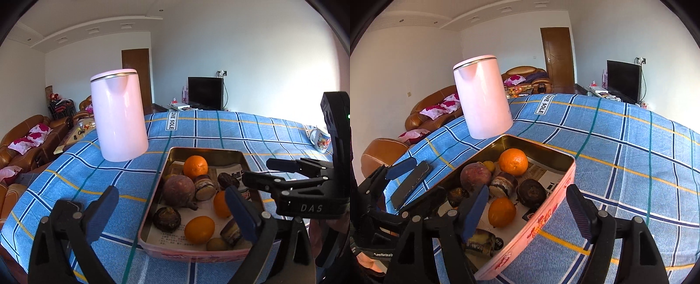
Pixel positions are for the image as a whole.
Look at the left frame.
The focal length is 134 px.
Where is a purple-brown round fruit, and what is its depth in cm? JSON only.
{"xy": [179, 191], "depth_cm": 17.6}
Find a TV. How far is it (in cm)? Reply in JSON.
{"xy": [205, 93], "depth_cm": 171.5}
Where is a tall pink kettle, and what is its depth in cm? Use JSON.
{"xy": [119, 116], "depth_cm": 27.0}
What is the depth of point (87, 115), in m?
2.587
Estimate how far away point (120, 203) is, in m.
0.197
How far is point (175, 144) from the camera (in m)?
0.371
